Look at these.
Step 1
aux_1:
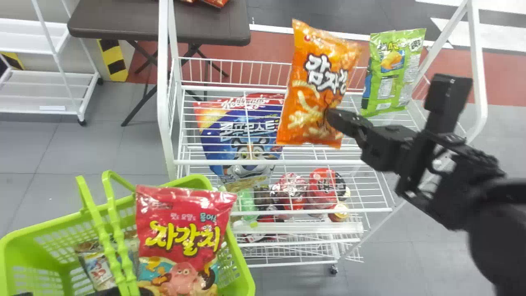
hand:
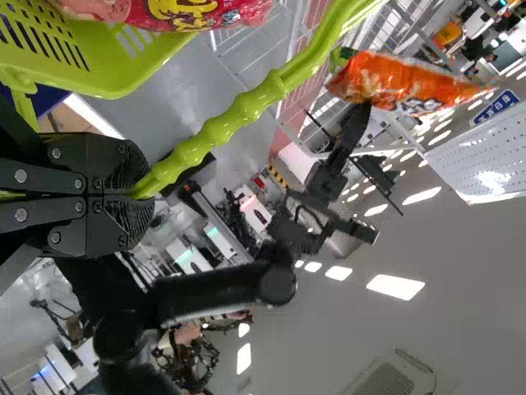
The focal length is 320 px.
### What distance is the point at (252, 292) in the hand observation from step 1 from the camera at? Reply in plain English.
Around 52.2 cm.

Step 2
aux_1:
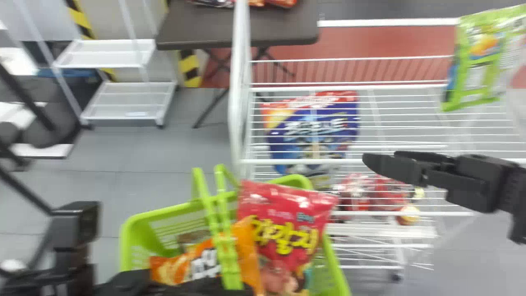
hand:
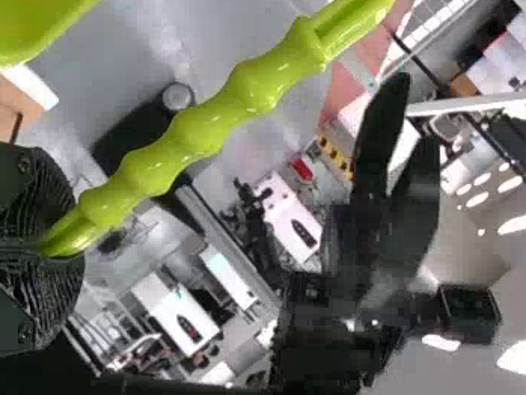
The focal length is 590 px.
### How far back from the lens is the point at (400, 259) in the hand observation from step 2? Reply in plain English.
Around 37.4 cm.

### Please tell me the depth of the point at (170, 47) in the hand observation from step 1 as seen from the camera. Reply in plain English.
I'd say 35.3 cm.

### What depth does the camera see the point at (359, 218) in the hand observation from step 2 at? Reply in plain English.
That's 40.6 cm.

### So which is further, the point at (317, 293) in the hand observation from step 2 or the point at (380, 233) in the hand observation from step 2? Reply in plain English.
The point at (317, 293) in the hand observation from step 2 is the farther one.

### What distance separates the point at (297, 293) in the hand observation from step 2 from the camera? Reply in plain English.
Its depth is about 45.8 cm.

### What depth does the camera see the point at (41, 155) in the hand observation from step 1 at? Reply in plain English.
Its depth is about 13.5 cm.

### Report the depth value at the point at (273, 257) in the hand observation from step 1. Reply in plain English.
It's roughly 55.2 cm from the lens.

